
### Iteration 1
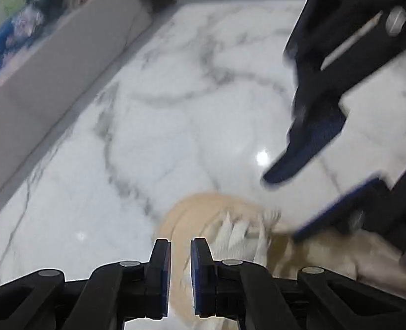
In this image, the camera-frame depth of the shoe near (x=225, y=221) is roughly 24 centimetres.

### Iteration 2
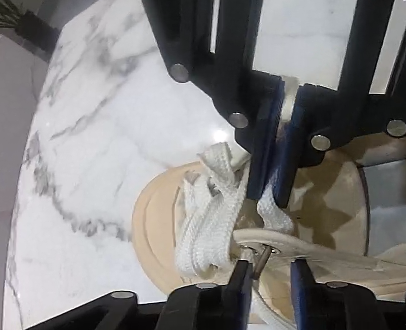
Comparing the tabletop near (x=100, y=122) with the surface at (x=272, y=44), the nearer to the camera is the surface at (x=272, y=44).
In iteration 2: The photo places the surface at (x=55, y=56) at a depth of 61 centimetres.
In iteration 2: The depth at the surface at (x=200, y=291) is 11 centimetres.
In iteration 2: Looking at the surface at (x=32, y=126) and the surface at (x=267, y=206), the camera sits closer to the surface at (x=267, y=206).
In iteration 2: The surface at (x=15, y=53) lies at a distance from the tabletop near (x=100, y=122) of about 135 centimetres.
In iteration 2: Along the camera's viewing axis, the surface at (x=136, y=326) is 10 centimetres out.
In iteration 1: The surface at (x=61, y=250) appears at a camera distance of 40 centimetres.
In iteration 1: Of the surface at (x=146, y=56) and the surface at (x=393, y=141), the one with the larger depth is the surface at (x=146, y=56).
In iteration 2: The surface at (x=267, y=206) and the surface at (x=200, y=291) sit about 5 centimetres from each other.
